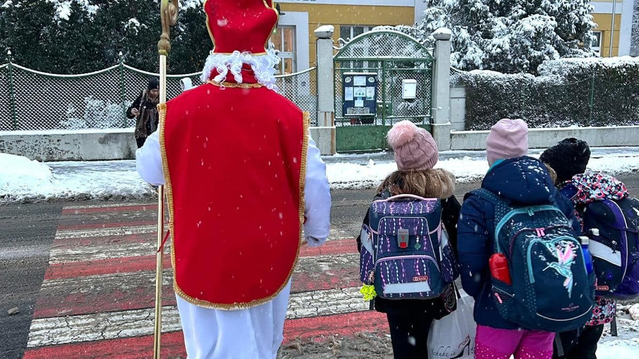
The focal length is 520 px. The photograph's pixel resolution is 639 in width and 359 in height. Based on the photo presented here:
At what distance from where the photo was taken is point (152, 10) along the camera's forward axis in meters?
15.5

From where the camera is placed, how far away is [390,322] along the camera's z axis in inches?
107

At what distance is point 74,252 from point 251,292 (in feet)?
14.3

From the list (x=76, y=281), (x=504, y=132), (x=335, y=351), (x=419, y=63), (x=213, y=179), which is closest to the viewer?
(x=213, y=179)

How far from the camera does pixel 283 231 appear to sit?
7.20 feet

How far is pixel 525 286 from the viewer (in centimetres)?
213

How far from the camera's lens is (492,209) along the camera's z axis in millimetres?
2305

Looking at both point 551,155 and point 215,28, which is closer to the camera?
point 215,28

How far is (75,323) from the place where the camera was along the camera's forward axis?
4.02 m

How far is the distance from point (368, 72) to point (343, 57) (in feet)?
2.47

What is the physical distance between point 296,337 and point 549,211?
2.16 metres

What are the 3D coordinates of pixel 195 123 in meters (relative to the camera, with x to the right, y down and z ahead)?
(-0.49, -0.22, 2.06)

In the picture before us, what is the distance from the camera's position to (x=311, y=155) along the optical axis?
7.36 ft

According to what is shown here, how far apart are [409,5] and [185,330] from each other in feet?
72.4

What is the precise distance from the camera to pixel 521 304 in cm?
216

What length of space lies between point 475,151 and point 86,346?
12.8 metres

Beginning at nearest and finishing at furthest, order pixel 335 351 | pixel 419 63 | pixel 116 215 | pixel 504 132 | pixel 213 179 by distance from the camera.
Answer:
1. pixel 213 179
2. pixel 504 132
3. pixel 335 351
4. pixel 116 215
5. pixel 419 63

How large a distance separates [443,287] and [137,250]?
4.26m

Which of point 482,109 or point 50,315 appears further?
point 482,109

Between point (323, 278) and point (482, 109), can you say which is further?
point (482, 109)

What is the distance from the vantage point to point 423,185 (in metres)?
2.65

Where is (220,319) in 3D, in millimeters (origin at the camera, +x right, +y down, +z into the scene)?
(-413, 584, 2162)

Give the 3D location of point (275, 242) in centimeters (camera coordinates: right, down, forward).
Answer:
(-18, 27, 217)
